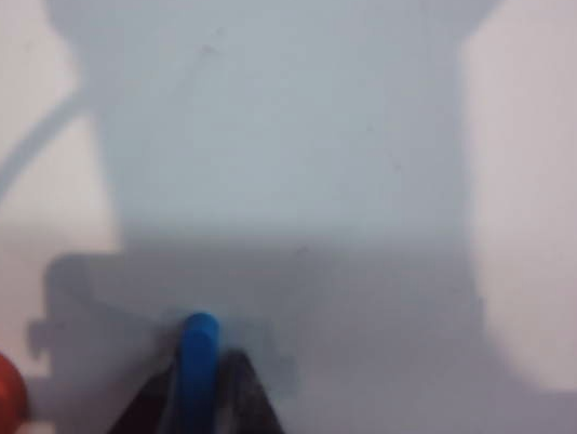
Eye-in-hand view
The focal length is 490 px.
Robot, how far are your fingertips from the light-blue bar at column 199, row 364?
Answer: 6 millimetres
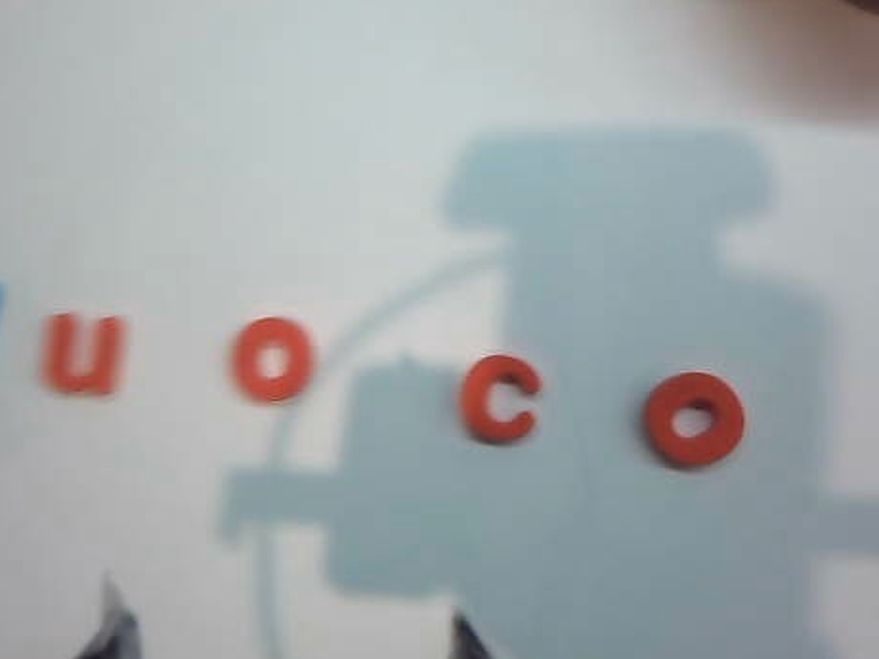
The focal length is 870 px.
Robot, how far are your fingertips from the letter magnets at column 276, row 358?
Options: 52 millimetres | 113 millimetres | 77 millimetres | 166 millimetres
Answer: 166 millimetres
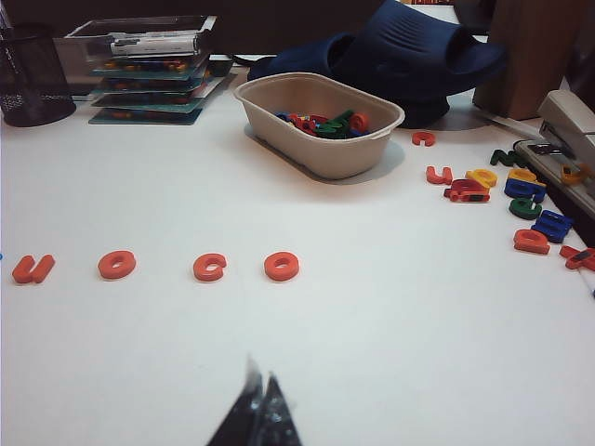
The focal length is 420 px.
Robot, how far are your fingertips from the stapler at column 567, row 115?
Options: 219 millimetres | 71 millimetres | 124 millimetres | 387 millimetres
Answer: 387 millimetres
